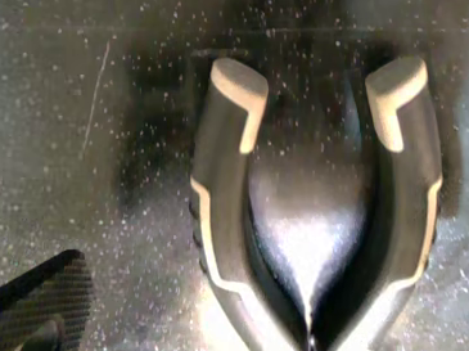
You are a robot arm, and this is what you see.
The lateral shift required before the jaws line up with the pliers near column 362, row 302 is 2.0 cm right.
